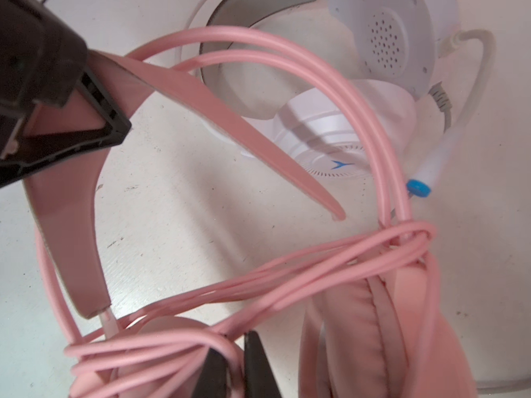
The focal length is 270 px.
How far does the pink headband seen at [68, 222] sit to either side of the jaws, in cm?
left: 8.5 centimetres

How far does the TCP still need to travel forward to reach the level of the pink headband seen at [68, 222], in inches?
approx. 2.2 inches

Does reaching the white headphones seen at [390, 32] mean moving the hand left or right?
right

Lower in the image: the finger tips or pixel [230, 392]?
pixel [230, 392]

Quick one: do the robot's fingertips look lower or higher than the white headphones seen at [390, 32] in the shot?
lower

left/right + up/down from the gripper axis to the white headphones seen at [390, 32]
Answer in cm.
right: 11.9 centimetres, up: 9.9 centimetres

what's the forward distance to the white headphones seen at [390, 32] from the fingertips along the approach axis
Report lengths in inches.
approx. 6.7 inches

